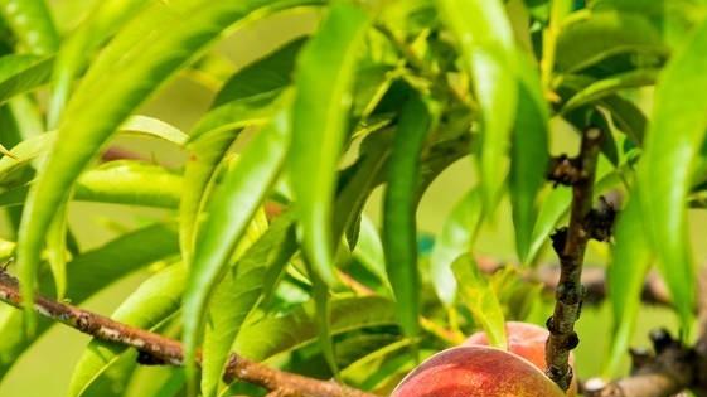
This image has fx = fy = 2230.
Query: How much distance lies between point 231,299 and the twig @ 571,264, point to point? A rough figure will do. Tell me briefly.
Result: Just about 9 centimeters.
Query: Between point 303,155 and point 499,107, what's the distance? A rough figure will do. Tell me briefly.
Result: Straight line: 5 centimeters.
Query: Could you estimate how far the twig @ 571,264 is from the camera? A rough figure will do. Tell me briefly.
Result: Somewhere near 61 centimeters.
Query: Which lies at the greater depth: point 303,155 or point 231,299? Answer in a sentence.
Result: The more distant is point 231,299.
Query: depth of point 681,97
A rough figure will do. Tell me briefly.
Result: Close to 52 centimeters.
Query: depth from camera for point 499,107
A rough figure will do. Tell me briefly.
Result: Approximately 51 centimeters.
